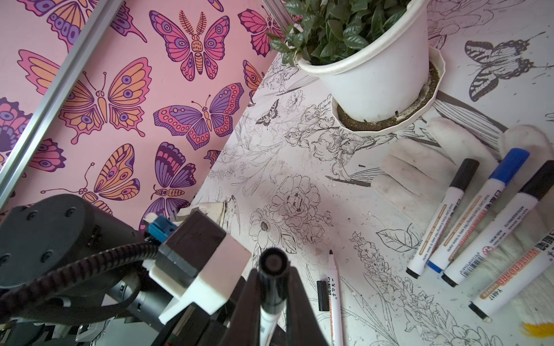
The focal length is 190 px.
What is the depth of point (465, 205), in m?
0.210
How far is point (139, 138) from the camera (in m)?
0.574
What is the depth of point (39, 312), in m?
0.139
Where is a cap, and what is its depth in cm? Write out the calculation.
Pixel: (470, 165)
Edge pixels: (457, 187), (473, 159)
Size in pixels = √((473 − 457)² + (187 − 159)²) = 32 px
Real size ≈ 3.4 cm
Depth = focal length × real size ÷ size in pixels = 190 × 3.4 ÷ 32 = 20.2 cm
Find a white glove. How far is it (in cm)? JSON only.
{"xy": [420, 171], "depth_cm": 25.1}
